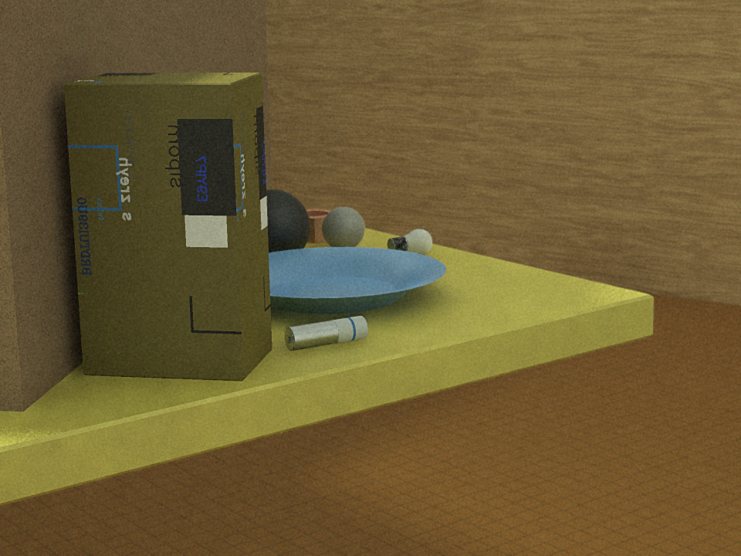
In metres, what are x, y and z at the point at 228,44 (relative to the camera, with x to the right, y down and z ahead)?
(-0.115, -0.188, 1.183)

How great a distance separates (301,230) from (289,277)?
0.06 metres

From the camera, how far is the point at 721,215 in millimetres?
4487

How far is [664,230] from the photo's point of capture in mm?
4611

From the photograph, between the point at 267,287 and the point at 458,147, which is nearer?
the point at 267,287

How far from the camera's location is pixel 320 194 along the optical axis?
5412mm

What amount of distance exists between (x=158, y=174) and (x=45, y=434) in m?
0.16

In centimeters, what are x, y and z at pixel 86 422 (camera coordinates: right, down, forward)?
(-14.6, 7.4, 75.4)

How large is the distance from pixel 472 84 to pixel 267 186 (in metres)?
3.67

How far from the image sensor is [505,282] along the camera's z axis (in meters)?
1.04

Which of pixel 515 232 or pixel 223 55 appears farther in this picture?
pixel 515 232

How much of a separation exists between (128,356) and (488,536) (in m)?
2.07

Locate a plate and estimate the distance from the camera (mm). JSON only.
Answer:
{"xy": [346, 278], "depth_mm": 1043}

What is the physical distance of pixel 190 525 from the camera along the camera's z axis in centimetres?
290.2

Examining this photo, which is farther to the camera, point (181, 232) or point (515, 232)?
point (515, 232)

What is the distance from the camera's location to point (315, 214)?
1213 mm

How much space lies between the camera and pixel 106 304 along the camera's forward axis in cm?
82.3

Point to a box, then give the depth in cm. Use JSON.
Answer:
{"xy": [170, 223], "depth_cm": 80.5}

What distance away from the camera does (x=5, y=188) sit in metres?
0.75
